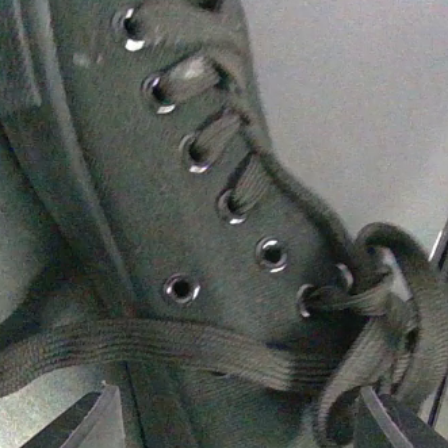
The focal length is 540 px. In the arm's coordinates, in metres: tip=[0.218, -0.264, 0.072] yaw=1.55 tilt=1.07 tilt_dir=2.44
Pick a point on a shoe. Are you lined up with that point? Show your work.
Shoe: pixel (238, 288)
Spot straight below the gripper: (45, 414)
Offset right in the image ≈ 0.022 m
Offset up in the image ≈ 0.030 m
Image right, in the arm's axes = (cos(yaw), sin(yaw)) = (cos(1.55), sin(1.55)) = (0.021, 1.000)
Image up, in the arm's axes = (-sin(yaw), cos(yaw)) = (-1.000, 0.021)
Move = offset right · image right + offset up · image up = 0.022 · (0.021, 1.000) + 0.030 · (-1.000, 0.021) = (-0.030, 0.023) m
Goal = tip + move = (0.218, -0.264) + (-0.030, 0.023) = (0.188, -0.241) m
Length of the move = √((-0.030)² + 0.023²) = 0.038 m
Lined up (within 0.02 m)? 0.038 ≥ 0.02, so no
